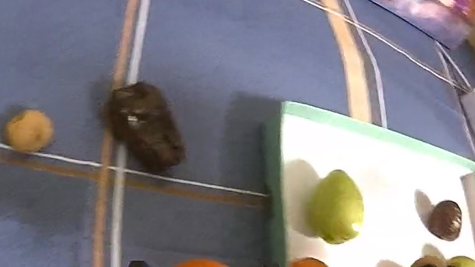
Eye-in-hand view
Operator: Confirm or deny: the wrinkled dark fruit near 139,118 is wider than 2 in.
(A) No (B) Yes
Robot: (A) No
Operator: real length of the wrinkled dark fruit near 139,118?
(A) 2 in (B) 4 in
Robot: (A) 2 in
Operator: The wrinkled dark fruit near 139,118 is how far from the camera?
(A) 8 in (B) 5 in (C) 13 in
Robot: (A) 8 in
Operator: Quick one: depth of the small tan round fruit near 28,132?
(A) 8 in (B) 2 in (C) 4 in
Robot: (A) 8 in
